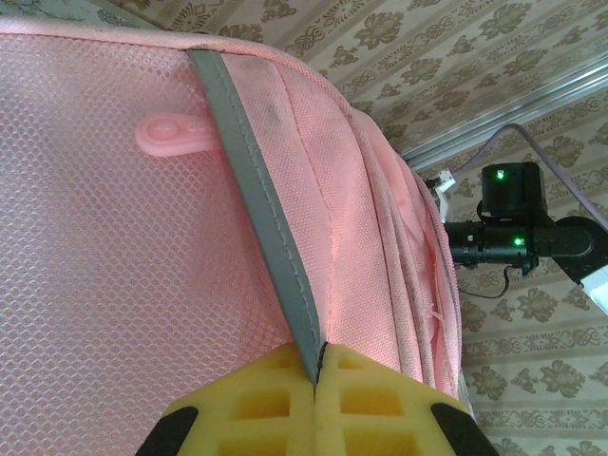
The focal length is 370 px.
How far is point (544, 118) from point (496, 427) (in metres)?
0.651

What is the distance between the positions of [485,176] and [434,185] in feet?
0.232

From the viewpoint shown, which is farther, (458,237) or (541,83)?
(541,83)

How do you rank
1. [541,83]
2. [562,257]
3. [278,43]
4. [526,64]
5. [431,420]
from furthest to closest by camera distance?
[541,83] > [526,64] > [278,43] > [562,257] > [431,420]

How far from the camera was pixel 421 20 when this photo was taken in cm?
51.9

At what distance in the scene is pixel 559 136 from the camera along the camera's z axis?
0.745 metres

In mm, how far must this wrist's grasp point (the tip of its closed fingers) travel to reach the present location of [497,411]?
852

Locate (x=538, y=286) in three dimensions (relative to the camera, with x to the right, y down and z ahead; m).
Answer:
(0.467, 0.117, 0.741)

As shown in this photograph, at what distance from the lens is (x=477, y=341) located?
80.5cm

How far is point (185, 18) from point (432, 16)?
334 mm

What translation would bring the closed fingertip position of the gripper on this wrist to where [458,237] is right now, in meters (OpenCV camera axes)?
(0.195, -0.023, 0.388)

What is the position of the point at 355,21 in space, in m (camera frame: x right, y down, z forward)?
(0.066, -0.282, 0.499)

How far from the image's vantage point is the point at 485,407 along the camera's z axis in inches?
30.68

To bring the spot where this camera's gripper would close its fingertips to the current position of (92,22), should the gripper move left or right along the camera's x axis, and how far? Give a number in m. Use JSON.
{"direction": "left", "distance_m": 0.212}

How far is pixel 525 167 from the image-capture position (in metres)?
0.452

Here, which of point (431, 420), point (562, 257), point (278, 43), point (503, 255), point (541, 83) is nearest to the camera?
point (431, 420)

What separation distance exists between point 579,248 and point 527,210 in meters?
0.069

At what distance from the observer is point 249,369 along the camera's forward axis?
0.078m

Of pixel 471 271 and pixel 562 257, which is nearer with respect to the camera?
pixel 562 257

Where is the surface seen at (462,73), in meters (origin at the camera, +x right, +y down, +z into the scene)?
(0.277, -0.277, 0.656)

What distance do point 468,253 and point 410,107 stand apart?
1.228 ft

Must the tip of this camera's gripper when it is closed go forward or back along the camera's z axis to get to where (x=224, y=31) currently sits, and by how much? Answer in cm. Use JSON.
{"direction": "forward", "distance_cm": 38.2}

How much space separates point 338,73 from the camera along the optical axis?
1.952ft

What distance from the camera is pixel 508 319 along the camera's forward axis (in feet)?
2.524

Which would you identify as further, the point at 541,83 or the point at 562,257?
the point at 541,83

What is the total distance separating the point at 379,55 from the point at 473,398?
0.721 meters

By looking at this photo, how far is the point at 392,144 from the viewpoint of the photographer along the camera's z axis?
2.879 ft
